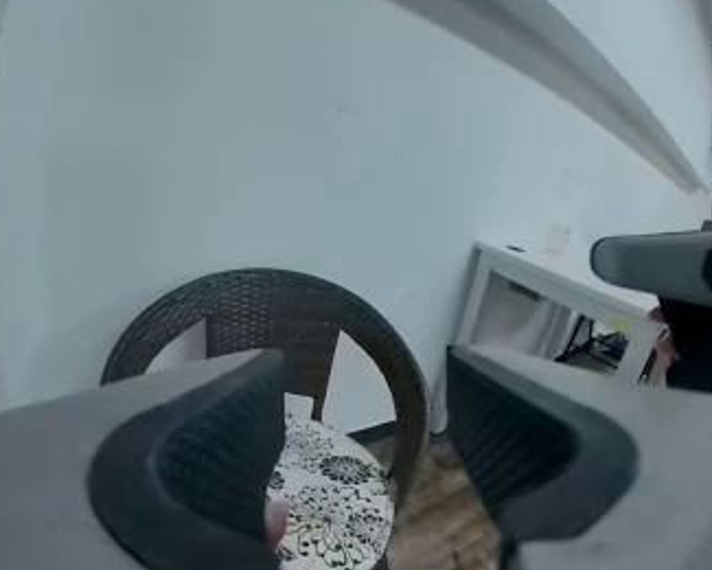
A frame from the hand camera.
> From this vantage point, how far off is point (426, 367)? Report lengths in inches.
Roughly 44.8 inches.
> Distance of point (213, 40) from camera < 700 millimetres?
Yes
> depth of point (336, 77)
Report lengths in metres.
Close to 0.597 metres.
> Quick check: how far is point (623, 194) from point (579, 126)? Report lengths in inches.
Around 30.0 inches, point to point.
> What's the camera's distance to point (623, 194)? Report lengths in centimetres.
Somewhere near 152.4 centimetres.
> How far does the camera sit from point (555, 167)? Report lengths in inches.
About 42.8 inches from the camera.
